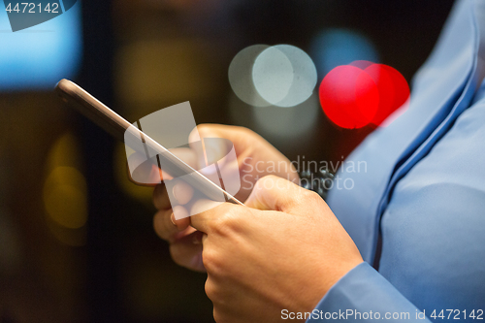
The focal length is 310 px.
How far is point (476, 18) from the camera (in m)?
0.25
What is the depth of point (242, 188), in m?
0.27
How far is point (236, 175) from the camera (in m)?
0.27
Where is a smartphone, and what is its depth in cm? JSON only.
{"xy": [135, 133], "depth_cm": 17.8}
